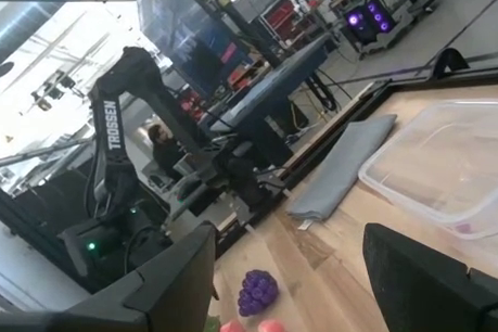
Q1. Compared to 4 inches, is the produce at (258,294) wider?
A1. nope

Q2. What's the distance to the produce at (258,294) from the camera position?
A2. 46.6 centimetres

